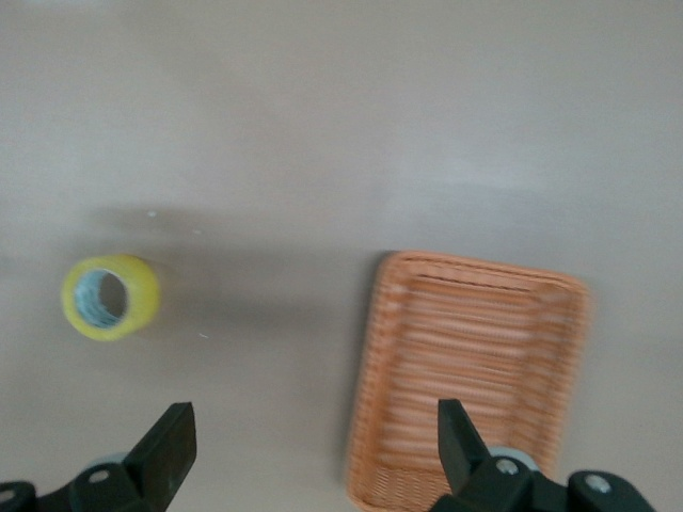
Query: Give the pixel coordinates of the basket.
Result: (469, 373)
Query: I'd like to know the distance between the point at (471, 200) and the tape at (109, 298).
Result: Around 51.5 centimeters
